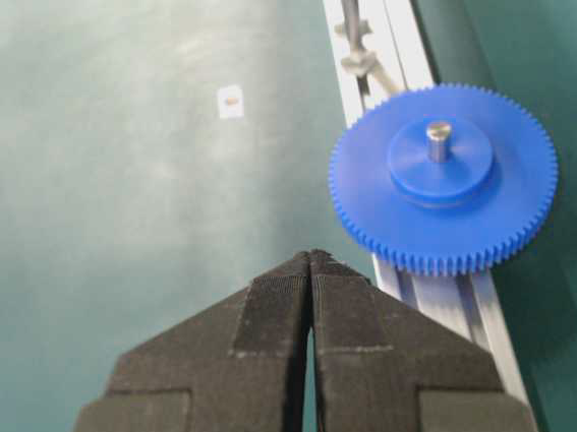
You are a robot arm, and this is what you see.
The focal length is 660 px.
Any idea how wide the large gear is? -> 116 millimeters
